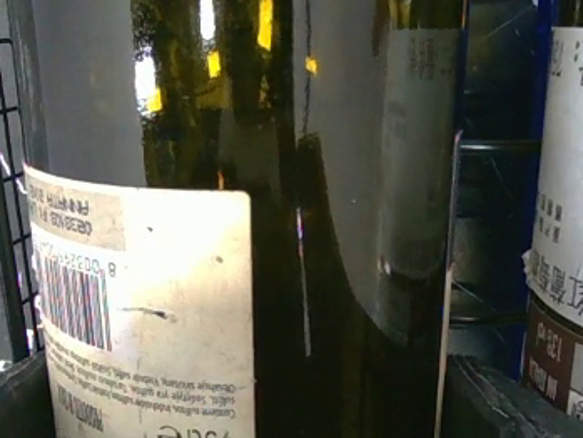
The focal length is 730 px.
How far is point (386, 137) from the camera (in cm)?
10.0
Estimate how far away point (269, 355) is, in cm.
10.4
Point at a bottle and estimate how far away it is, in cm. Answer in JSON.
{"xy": [239, 4], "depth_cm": 8.9}
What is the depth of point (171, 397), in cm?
10.6
